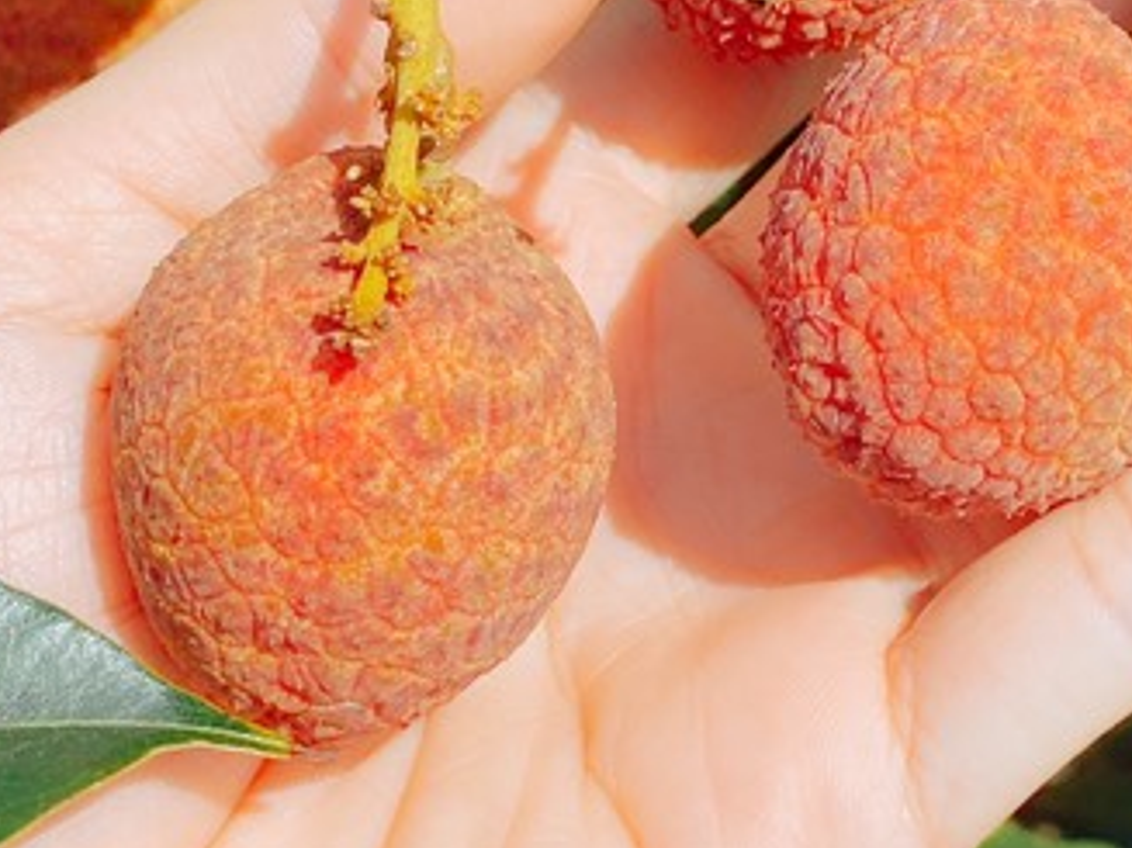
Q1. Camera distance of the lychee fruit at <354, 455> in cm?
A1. 22.5 cm

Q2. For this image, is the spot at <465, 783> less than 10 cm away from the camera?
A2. no

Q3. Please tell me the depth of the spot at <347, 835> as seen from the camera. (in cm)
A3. 25.9 cm

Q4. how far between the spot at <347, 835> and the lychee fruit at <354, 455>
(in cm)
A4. 4.6 cm

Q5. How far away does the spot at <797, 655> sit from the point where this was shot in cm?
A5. 25.9 cm

